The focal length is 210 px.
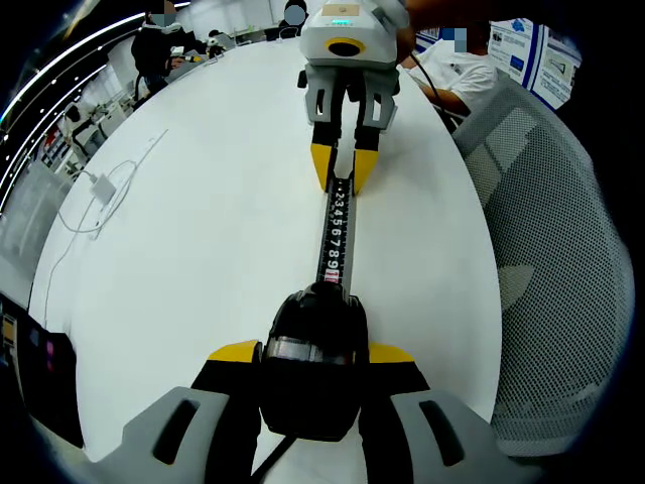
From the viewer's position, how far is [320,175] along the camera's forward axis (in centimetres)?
20.5

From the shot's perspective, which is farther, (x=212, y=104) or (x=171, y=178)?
(x=212, y=104)

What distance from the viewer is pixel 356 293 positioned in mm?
171

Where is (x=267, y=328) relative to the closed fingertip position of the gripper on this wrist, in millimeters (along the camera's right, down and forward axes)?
(-44, 8, 46)

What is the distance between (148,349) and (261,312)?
139 millimetres

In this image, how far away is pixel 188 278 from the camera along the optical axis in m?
0.18

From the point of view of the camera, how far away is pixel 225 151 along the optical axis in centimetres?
27.2

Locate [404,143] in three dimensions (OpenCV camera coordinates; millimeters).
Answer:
(120, -141, 253)

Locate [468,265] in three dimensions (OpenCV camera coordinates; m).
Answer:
(0.148, 0.020, 0.171)

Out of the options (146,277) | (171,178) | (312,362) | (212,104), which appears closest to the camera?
(312,362)

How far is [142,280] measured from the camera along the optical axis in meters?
0.18

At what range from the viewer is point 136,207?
0.24m

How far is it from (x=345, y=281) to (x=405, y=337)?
0.227 ft

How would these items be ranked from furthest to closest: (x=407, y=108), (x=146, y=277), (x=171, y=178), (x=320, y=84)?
(x=407, y=108) > (x=171, y=178) > (x=146, y=277) > (x=320, y=84)

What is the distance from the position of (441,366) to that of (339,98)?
263 mm

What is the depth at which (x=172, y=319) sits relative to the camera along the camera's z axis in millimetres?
164

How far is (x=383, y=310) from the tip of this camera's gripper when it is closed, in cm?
6.9

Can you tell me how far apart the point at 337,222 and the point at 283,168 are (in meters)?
0.10

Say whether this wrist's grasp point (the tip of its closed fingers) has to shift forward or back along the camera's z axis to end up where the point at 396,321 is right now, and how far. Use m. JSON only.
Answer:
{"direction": "forward", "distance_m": 0.042}

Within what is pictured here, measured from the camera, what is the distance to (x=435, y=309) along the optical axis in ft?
0.52

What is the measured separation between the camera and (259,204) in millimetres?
218

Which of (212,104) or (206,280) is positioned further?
(212,104)

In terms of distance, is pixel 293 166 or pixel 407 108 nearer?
pixel 293 166

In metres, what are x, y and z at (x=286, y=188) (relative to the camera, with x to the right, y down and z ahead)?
(-0.034, -0.063, 0.226)

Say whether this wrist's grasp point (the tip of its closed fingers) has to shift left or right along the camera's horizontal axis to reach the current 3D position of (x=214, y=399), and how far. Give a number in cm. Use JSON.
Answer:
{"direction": "left", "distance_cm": 3.8}

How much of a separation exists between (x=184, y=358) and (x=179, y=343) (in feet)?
0.05

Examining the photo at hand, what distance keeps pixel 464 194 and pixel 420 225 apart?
8.7 cm
